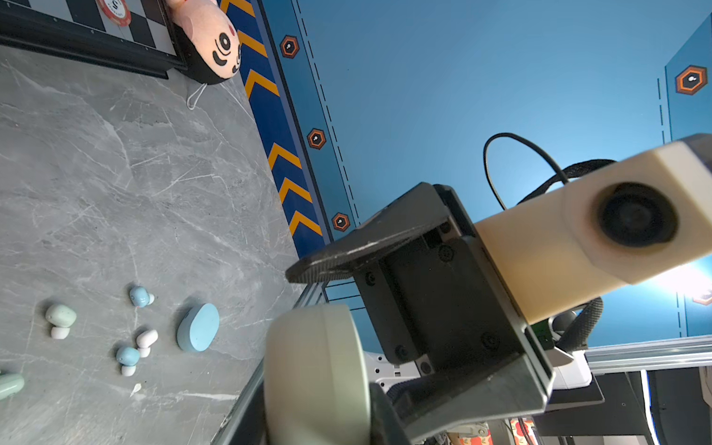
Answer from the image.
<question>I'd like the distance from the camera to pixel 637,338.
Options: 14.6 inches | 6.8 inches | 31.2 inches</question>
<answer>31.2 inches</answer>
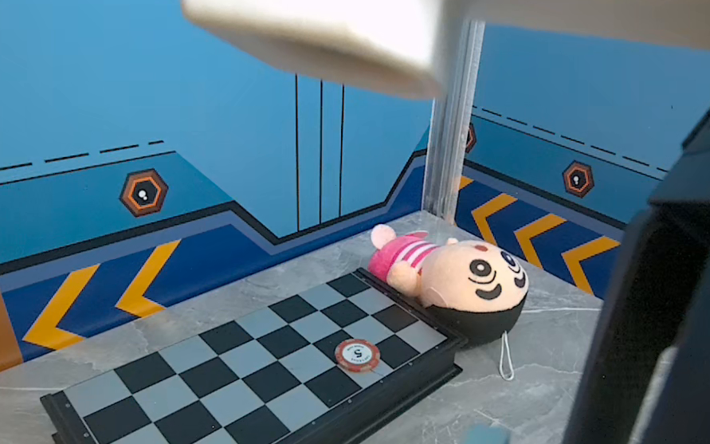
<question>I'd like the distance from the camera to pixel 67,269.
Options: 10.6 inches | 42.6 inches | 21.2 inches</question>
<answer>21.2 inches</answer>
